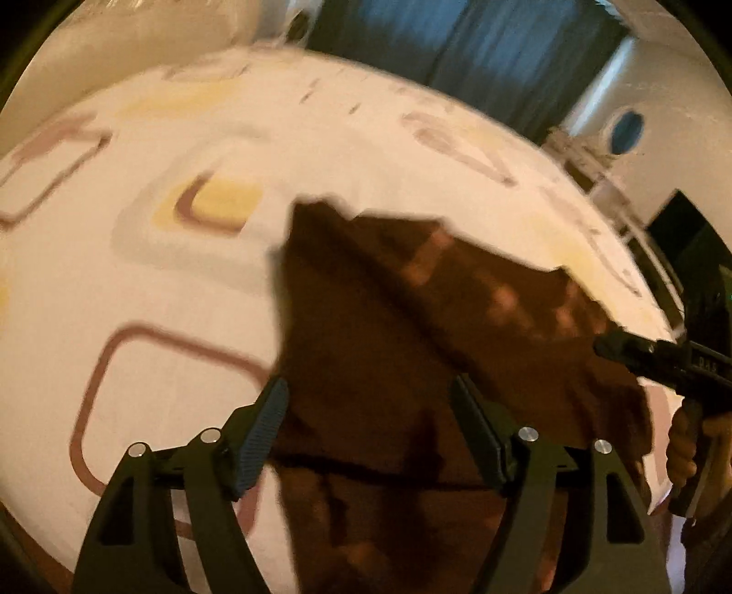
> Which is more close to camera, the bed seen at (182, 283) or pixel (400, 107)?
bed seen at (182, 283)
> Which is the more faraway one, pixel (247, 137) or pixel (479, 499)?
pixel (247, 137)
> What's the camera depth reading for pixel (348, 152)? Use millimetres. Number only.
306
> What is the distance between the camera and pixel (267, 490)? Use millimetres. Number only.
100
> Camera distance of pixel (199, 423)? Use millimetres. Number only.
107
> What's the z-distance of pixel (363, 455) from the camera? Use millimetres. Number only.
116
